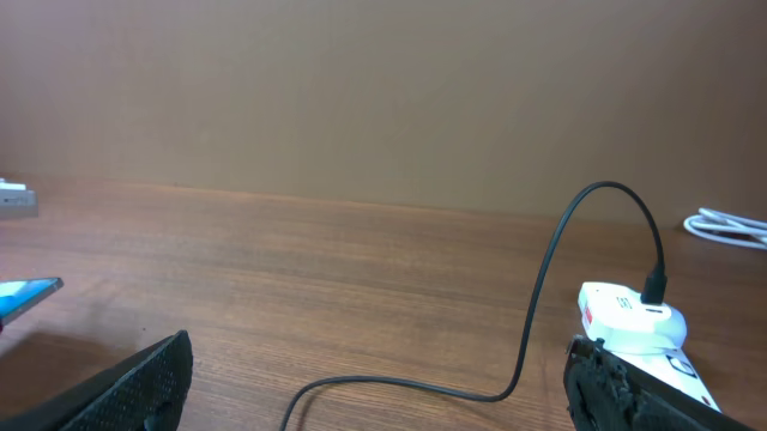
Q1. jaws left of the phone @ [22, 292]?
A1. No.

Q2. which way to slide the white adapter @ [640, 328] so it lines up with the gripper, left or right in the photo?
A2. left

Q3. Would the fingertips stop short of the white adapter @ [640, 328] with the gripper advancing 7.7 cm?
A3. Yes.

